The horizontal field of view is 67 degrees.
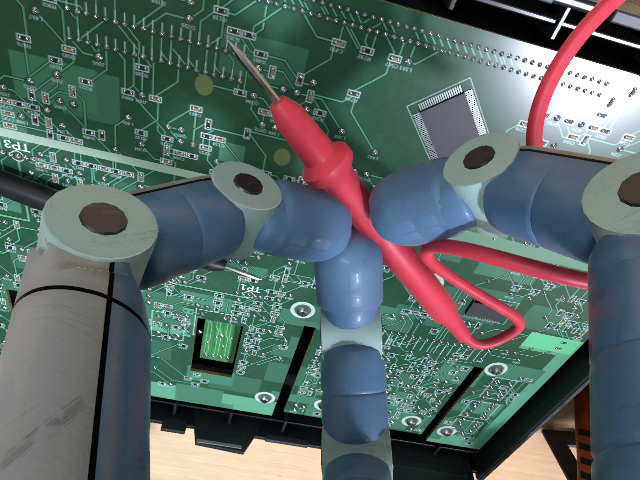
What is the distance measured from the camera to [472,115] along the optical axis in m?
0.148

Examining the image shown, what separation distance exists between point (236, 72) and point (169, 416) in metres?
0.204

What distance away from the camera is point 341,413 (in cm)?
12.3

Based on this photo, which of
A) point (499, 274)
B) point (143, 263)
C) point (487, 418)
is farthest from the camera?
point (487, 418)

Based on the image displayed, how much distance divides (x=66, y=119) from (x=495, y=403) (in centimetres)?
23.5

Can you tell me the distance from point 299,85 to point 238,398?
177mm

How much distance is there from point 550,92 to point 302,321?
0.470 feet

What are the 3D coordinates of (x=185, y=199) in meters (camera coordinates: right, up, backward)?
(-0.026, 0.008, -0.092)

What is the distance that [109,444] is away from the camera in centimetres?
5.5

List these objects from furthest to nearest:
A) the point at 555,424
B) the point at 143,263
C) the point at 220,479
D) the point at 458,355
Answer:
the point at 220,479
the point at 555,424
the point at 458,355
the point at 143,263

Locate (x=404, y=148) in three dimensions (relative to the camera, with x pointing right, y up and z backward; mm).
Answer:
(28, 30, -158)

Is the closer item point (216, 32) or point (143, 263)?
point (143, 263)

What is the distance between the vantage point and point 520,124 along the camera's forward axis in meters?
0.151

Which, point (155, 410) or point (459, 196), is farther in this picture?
point (155, 410)

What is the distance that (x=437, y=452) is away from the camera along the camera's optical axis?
11.51 inches

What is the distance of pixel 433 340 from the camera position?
220 millimetres

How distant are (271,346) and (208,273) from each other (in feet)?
0.172

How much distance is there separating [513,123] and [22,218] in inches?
7.02

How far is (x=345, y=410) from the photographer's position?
123 mm

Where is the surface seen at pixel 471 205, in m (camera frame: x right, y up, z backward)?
(0.031, 0.007, -0.100)

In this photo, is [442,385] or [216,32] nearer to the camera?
[216,32]

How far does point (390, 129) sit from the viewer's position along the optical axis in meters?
0.154

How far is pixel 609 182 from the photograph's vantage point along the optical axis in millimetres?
75
